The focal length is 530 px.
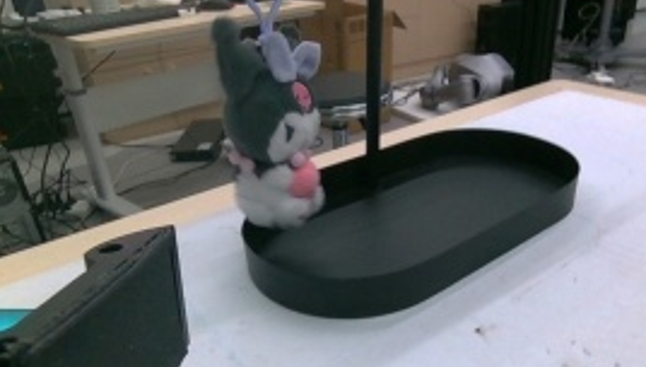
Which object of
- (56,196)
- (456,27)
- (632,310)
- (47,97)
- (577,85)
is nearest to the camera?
(632,310)

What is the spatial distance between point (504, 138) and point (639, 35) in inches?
159.36

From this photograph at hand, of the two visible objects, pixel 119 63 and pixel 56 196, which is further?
pixel 119 63

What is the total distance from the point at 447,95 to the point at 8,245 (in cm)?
190.4

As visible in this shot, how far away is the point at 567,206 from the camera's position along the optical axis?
39.1 centimetres

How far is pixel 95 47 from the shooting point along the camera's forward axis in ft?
4.249

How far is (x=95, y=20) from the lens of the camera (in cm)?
144.3

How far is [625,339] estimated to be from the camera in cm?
27.0

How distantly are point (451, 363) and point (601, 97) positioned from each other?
546 millimetres

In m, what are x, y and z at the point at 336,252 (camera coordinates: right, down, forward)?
(0.011, 0.050, 0.378)

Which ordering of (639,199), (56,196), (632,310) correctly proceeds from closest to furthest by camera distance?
1. (632,310)
2. (639,199)
3. (56,196)

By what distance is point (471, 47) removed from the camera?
3.294 meters

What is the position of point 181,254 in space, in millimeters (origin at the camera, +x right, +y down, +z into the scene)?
(-101, 52, 391)

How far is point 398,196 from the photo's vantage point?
1.473 feet

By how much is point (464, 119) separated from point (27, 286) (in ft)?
1.670

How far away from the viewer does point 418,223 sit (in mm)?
404

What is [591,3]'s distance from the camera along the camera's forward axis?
342.5cm

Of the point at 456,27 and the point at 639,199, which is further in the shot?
the point at 456,27

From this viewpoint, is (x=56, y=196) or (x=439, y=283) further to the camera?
(x=56, y=196)

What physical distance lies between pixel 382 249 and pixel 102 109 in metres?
1.600

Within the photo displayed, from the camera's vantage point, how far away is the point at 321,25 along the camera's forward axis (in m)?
2.268

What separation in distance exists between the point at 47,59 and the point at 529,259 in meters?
2.602

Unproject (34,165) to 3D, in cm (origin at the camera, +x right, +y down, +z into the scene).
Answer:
(-117.3, -6.8, 229.6)
